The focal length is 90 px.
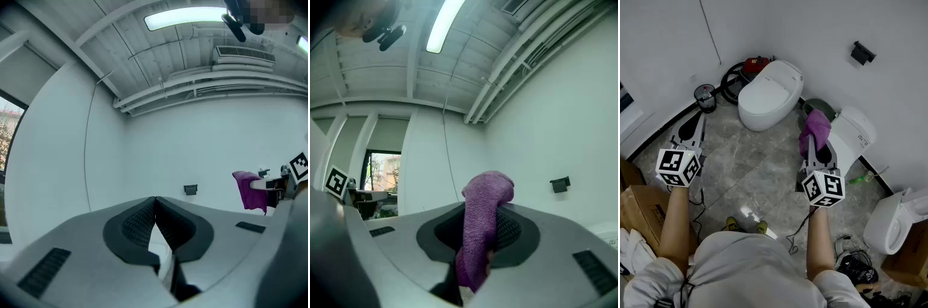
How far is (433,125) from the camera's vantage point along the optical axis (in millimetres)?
1695

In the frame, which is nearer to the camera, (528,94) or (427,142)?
(528,94)

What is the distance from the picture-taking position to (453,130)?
1.813 m

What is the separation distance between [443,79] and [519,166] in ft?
6.378

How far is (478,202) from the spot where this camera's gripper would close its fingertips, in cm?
2.5

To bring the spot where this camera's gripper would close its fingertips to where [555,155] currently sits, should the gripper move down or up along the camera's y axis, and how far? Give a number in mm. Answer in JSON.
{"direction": "up", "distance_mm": 40}

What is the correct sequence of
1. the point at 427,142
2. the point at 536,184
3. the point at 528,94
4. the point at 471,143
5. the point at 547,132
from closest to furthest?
the point at 547,132, the point at 536,184, the point at 528,94, the point at 427,142, the point at 471,143

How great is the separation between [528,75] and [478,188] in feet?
5.664

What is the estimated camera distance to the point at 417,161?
1.365 meters

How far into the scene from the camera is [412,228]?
0.052 metres

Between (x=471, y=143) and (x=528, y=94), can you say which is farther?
(x=471, y=143)

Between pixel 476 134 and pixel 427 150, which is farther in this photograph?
pixel 476 134

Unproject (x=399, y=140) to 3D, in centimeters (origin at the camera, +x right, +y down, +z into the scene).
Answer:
(-116.0, -24.1, 150.9)

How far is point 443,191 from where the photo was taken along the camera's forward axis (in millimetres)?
1320

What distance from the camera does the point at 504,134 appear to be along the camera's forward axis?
1460 mm

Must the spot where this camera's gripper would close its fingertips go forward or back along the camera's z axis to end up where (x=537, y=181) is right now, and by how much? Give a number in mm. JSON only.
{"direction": "forward", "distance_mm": 766}

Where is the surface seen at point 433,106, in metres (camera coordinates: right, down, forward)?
(-0.694, -1.035, 1.884)

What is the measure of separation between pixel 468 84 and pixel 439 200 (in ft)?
6.745

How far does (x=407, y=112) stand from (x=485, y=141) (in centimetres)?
174.4

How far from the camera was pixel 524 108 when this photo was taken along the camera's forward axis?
108.6 centimetres

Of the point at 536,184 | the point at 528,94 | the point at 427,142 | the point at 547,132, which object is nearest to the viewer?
the point at 547,132

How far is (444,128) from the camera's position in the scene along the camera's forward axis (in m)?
1.766

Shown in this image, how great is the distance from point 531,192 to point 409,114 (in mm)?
2452

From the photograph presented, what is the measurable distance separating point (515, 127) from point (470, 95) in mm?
1144

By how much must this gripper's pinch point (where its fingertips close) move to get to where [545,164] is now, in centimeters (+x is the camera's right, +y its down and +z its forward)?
(91.5, 6.9, 69.4)

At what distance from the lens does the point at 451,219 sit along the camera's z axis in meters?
0.071

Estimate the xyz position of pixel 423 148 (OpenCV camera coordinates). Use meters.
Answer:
(-0.672, -0.094, 1.476)
